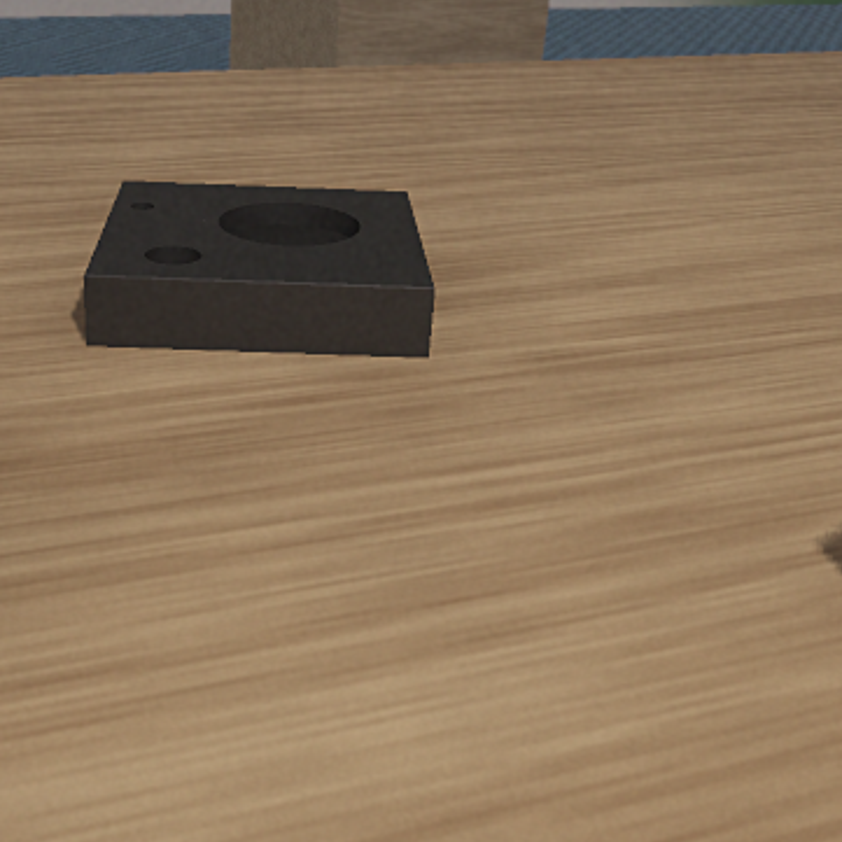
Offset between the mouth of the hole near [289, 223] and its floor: 7 millimeters
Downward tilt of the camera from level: 26 degrees
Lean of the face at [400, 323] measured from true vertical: 0 degrees
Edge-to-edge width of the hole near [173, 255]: 15 millimeters
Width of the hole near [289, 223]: 41 millimeters
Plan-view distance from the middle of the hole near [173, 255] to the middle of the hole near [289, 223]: 44 millimeters
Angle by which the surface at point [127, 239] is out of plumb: 90 degrees
